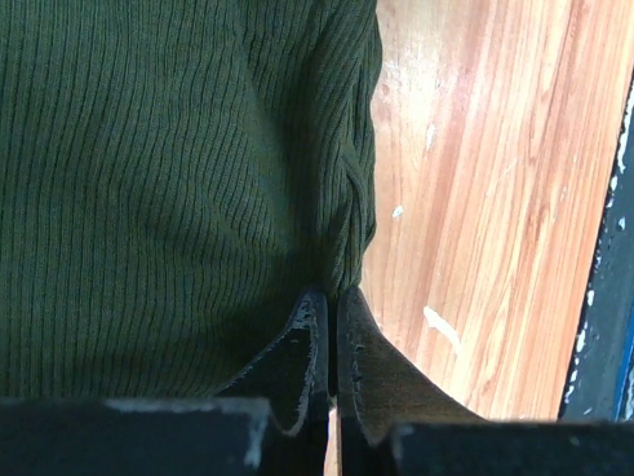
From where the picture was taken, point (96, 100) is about 11.1 centimetres away.
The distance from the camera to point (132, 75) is 11.5 centimetres.
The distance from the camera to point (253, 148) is 13.4 centimetres.
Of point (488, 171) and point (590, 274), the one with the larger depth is point (590, 274).
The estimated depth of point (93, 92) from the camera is 11.1 centimetres.
